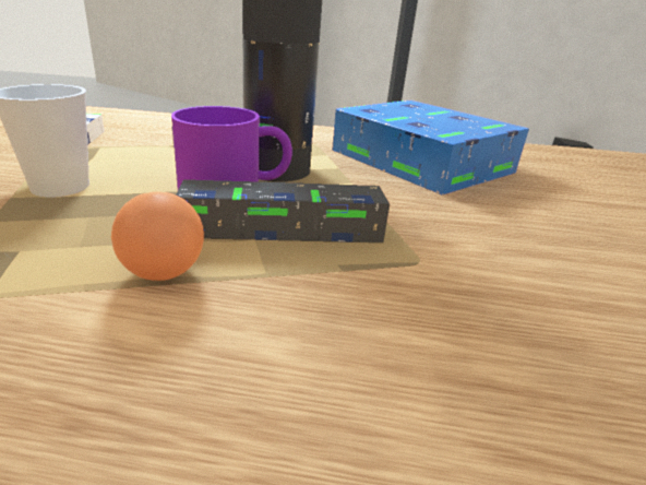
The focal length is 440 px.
**Would you say the ball at (x=157, y=236) sits under 0.4 metres away from the camera? Answer yes or no.**
Yes.

**I want to know how far the box at (x=429, y=144) is from the camera. Answer in metres.**
0.526

**If I'm looking through this camera, how far away is the cup at (x=47, y=135) (metres)?**
0.407

